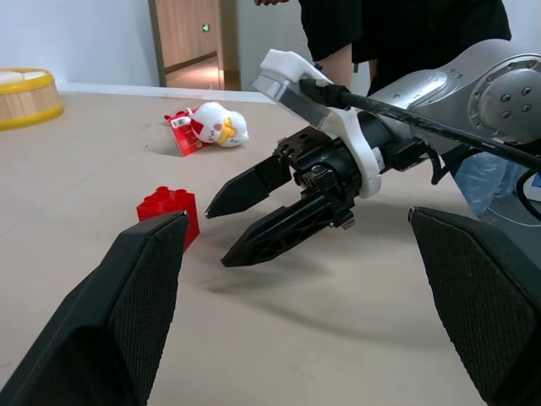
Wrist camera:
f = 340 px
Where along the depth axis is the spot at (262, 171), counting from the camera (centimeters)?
About 26 cm
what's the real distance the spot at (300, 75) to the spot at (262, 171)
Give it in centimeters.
About 9 cm
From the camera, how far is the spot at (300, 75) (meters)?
About 0.19 m
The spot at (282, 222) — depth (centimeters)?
About 20 cm
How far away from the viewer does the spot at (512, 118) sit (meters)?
About 0.22 m
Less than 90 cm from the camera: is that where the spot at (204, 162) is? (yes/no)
Yes
